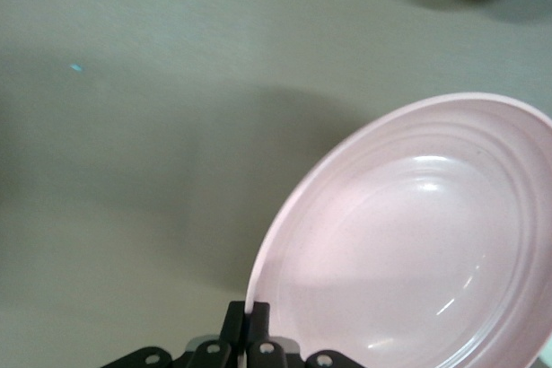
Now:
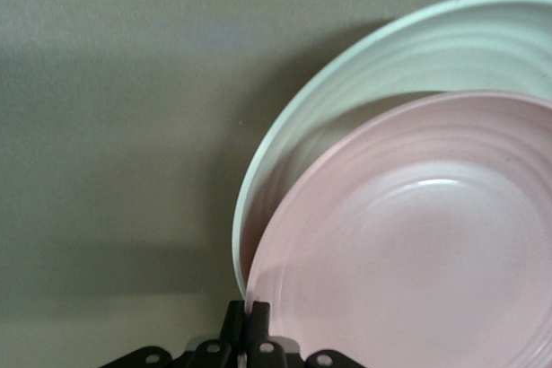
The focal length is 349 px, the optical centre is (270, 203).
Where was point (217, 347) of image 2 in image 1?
on the gripper
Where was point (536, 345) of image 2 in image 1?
out of view
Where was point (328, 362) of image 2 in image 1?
on the gripper
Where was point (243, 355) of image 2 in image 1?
on the gripper
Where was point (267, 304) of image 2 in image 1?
on the gripper
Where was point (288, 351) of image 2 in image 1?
on the gripper
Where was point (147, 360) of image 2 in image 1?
on the gripper
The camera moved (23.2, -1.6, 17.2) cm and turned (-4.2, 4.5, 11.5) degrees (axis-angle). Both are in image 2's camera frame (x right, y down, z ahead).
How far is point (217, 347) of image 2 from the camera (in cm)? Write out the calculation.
Match in image 1: it moves with the camera, so can't triangulate
Estimated depth: about 11.9 cm
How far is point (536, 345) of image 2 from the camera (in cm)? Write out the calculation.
Match in image 1: out of view, so can't triangulate
Estimated depth: about 19.6 cm
